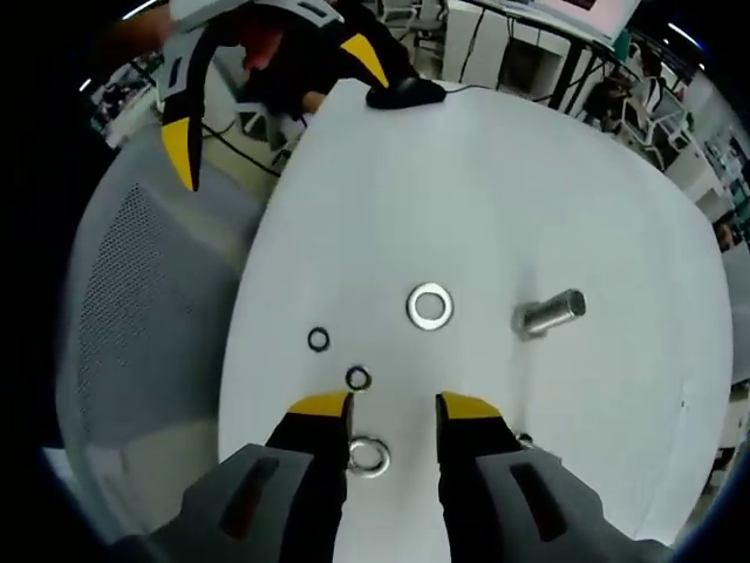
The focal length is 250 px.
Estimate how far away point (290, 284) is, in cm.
19.4
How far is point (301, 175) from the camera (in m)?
0.231
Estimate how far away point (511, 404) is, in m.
0.154
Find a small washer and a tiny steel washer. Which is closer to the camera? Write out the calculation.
Small washer: at (430, 287), depth ~ 18.5 cm
Tiny steel washer: at (358, 442), depth ~ 15.3 cm
Comparison: 15.3 < 18.5
Closer: tiny steel washer
